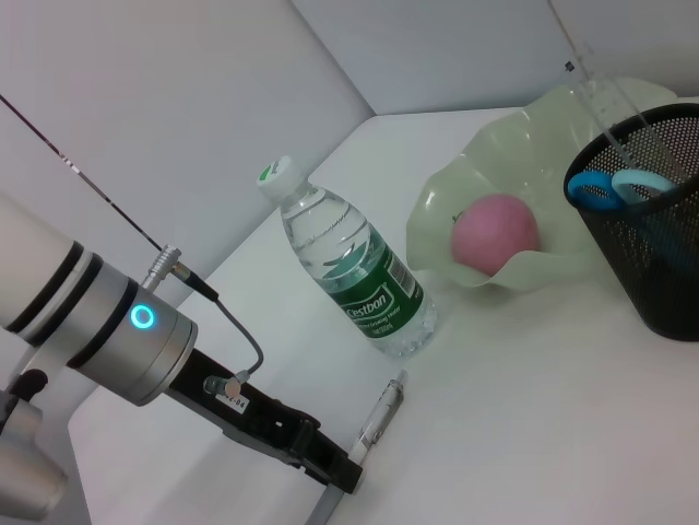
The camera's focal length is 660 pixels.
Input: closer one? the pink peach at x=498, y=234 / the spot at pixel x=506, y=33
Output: I'd say the pink peach at x=498, y=234.
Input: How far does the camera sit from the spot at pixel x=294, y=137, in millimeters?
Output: 962 millimeters.
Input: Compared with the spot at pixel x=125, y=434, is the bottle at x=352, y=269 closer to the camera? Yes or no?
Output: Yes
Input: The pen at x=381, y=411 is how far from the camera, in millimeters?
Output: I'd say 475 millimeters.
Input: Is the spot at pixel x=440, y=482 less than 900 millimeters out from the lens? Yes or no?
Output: Yes
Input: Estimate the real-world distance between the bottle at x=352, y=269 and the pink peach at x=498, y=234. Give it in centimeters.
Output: Around 10.8 centimeters, point to point.
